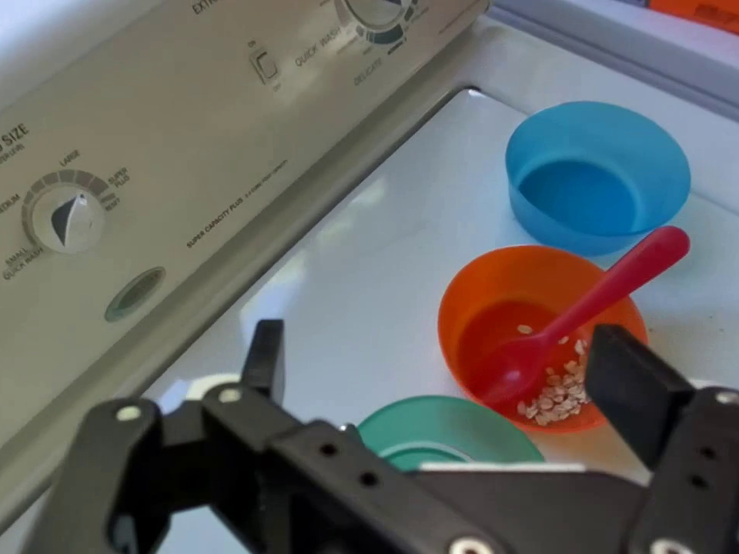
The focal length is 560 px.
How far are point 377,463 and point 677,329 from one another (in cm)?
36.5

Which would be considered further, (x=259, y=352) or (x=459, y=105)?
(x=459, y=105)

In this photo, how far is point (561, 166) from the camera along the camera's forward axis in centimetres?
46.0

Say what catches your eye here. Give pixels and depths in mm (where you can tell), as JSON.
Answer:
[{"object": "green cup", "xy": [468, 426]}, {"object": "orange bowl", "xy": [461, 324], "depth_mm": 390}, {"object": "red spoon", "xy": [614, 280], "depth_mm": 348}, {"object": "blue bowl", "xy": [600, 129], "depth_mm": 437}]

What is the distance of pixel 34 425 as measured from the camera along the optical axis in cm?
35.6

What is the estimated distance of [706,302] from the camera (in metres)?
0.403

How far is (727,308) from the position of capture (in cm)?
40.0

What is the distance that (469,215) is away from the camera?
0.447 meters

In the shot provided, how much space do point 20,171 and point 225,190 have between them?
13.2cm

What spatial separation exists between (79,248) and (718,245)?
435 mm

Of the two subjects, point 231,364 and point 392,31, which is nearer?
point 231,364

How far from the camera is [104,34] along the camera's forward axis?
1.005 feet

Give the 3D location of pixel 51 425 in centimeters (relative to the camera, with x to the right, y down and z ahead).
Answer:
(-21.0, 9.9, 35.9)

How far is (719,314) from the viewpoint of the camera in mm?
398

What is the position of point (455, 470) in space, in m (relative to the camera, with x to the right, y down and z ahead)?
(0.015, 0.033, 0.098)

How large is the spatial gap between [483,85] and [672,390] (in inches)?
17.41

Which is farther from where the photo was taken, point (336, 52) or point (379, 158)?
point (379, 158)

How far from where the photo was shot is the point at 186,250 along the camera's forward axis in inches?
15.16
